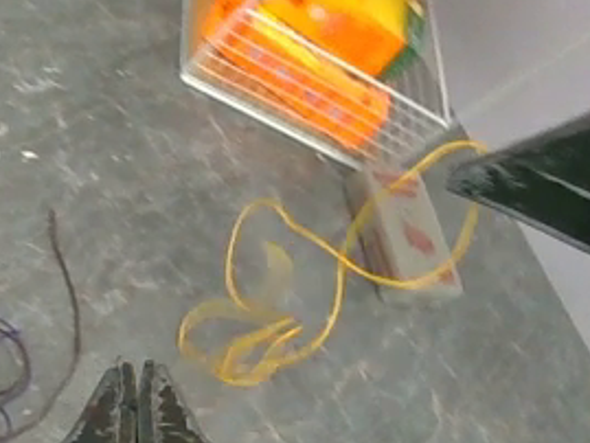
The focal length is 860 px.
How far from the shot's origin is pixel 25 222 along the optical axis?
490mm

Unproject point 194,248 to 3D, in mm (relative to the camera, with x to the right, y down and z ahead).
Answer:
(-68, 18, 571)

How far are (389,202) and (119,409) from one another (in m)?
0.582

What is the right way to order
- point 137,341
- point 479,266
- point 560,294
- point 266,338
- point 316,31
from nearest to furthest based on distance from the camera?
point 137,341
point 266,338
point 316,31
point 479,266
point 560,294

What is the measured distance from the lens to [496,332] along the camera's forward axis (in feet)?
2.472

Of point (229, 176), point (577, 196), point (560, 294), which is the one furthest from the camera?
point (560, 294)

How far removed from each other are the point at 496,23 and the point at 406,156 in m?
0.246

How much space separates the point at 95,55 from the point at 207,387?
24.7 cm

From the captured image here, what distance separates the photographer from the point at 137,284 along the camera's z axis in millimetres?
524

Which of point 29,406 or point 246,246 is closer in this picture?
point 29,406

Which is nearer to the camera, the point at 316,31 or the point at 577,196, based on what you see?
the point at 577,196

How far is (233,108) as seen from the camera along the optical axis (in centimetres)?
67.0

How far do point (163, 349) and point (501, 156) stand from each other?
0.220m

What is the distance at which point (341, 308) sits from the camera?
639 mm

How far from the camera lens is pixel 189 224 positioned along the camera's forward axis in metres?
0.579

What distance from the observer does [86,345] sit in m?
0.478

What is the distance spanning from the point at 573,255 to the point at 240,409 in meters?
0.453

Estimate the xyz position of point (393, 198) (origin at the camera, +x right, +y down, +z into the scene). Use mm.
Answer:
(75, -17, 700)

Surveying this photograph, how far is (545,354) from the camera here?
0.785 m

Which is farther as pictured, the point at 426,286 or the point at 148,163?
the point at 426,286

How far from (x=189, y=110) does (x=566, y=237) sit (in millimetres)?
303

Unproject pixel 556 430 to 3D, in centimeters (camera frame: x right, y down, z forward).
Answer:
(21.2, 17.4, 74.1)

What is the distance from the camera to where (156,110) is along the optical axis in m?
0.611
